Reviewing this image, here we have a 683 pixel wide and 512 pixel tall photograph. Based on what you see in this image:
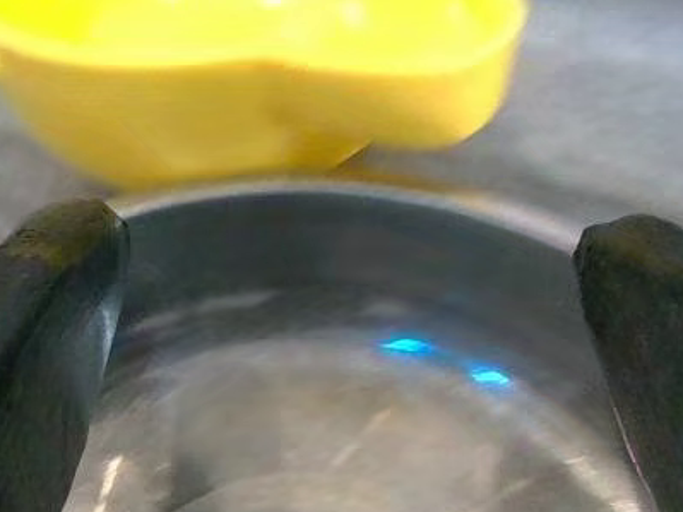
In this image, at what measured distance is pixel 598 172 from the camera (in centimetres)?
16.9

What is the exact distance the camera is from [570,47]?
0.202 meters

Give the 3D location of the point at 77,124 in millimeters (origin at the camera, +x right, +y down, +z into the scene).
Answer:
(-46, -23, 115)

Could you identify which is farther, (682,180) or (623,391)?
(682,180)

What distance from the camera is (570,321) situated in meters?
0.119

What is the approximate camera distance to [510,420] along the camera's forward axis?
12.5 centimetres

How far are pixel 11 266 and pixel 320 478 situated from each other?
0.223 feet

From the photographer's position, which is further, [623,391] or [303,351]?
[303,351]

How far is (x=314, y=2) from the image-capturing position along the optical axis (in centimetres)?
17.4

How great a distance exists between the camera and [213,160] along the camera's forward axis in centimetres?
12.0

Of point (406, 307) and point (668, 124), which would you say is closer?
point (406, 307)

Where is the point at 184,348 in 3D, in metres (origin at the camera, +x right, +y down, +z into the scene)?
(-0.030, 0.017, 0.130)

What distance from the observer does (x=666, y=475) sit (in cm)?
8.3

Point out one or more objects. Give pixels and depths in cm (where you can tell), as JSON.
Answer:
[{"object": "yellow bowl", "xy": [245, 12]}, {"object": "steel bowl", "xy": [367, 288], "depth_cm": 13.1}]

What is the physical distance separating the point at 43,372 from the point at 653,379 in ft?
0.220

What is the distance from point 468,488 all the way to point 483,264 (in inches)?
1.45

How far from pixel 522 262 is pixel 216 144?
0.181 feet

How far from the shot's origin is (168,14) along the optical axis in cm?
17.2
